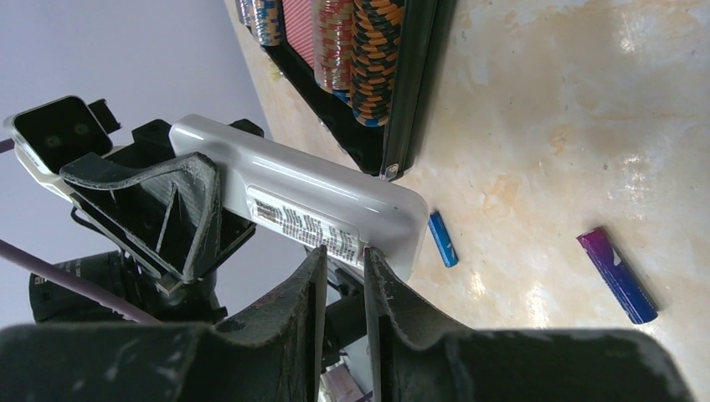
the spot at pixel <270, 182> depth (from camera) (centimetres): 15.8
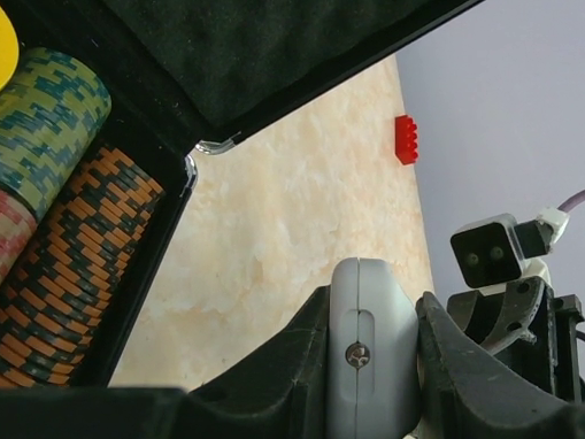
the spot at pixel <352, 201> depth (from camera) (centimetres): 54.1
